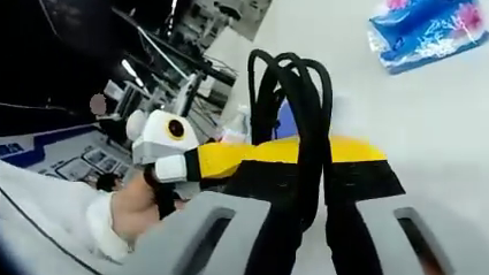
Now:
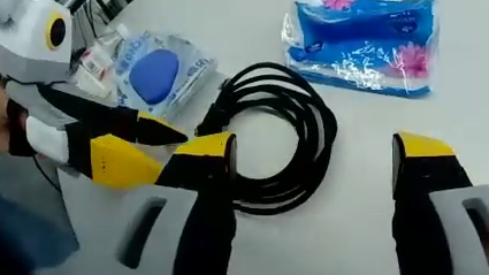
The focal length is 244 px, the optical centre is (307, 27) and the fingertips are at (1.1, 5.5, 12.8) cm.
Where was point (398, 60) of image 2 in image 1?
[458, 22]
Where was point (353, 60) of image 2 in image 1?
[428, 39]
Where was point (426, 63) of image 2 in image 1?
[479, 14]
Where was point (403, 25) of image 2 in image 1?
out of view
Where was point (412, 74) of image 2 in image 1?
[472, 27]
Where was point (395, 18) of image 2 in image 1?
out of view
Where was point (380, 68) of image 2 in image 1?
[448, 35]
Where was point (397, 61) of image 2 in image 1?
[458, 23]
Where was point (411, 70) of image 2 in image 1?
[471, 25]
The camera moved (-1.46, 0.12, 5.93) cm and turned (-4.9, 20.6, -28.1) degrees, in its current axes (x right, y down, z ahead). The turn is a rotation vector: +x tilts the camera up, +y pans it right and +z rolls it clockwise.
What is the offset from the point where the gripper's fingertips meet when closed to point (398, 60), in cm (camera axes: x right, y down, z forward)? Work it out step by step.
In image 1: (458, 22)
Lens distortion: too large to triangulate
Depth by eye ≈ 18.3 cm
Right of the camera ≈ 7.2 cm
Down from the camera ≈ 2.6 cm
Offset = (right, down, depth) − fingertips = (7.2, 2.6, 18.3) − (1.1, 5.5, 12.8) = (6.1, -2.9, 5.5) cm
Between the fingers? no
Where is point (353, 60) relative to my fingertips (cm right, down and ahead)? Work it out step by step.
In image 1: (428, 39)
Lens distortion: too large to triangulate
Depth by eye ≈ 19.9 cm
Right of the camera = (x − centre x) × depth ÷ focal length = (353 − 307) × 19.9 ÷ 244 = 3.8 cm
Down from the camera = (y − centre y) × depth ÷ focal length = (60 − 27) × 19.9 ÷ 244 = 2.7 cm
Offset = (right, down, depth) − fingertips = (3.8, 2.7, 19.9) − (1.1, 5.5, 12.8) = (2.7, -2.8, 7.1) cm
Between the fingers? no
